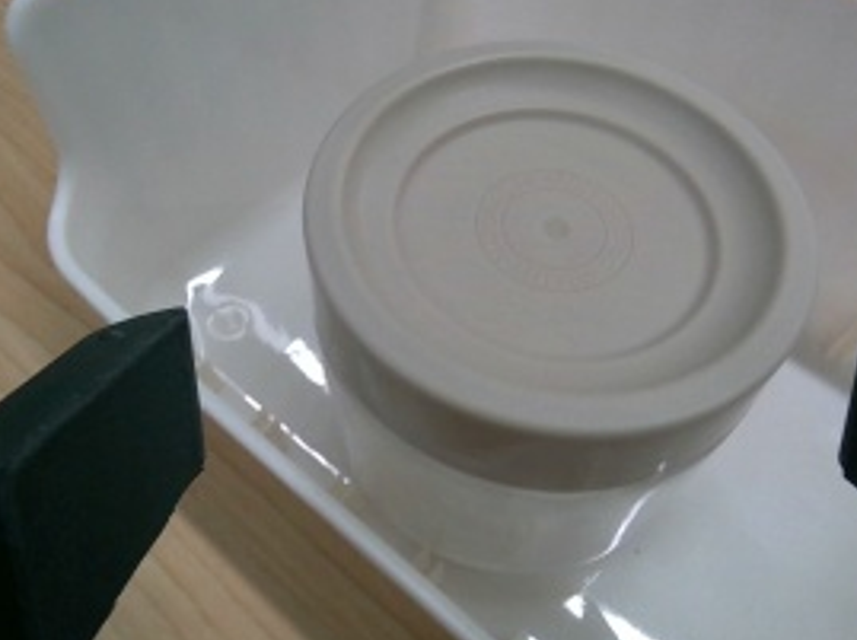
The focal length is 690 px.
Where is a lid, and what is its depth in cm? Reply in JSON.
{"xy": [559, 224], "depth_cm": 11.0}
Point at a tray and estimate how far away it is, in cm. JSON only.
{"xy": [202, 39], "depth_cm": 16.3}
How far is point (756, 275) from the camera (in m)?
0.10
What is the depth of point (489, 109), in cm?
12.1
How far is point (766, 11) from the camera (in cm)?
15.7
